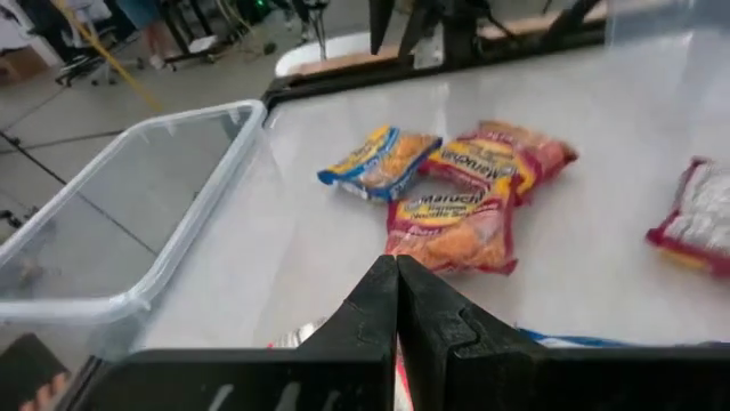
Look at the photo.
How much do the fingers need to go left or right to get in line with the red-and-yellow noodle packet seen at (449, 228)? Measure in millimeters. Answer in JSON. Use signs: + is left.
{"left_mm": -59}
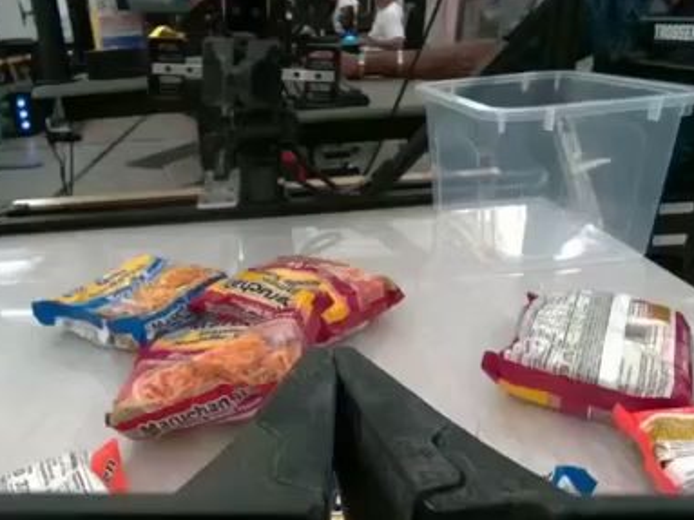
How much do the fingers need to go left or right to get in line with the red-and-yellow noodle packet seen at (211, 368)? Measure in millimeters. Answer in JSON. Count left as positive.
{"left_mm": 49}
